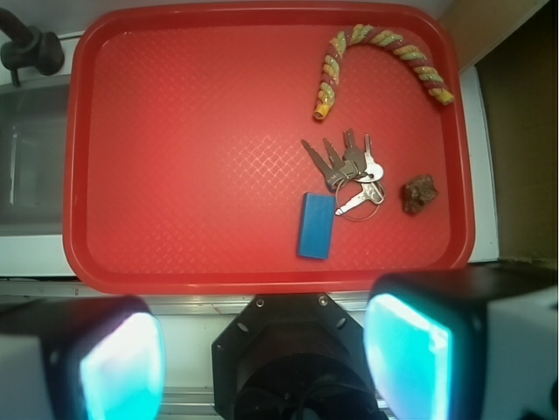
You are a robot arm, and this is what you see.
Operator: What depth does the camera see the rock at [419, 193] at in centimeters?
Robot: approx. 28.6 centimeters
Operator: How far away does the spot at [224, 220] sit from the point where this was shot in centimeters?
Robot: approx. 29.8 centimeters
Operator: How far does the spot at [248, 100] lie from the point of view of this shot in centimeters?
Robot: approx. 30.8 centimeters
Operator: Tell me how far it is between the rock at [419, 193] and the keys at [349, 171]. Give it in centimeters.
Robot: approx. 7.3 centimeters
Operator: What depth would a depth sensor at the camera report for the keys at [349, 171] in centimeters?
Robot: approx. 29.6 centimeters
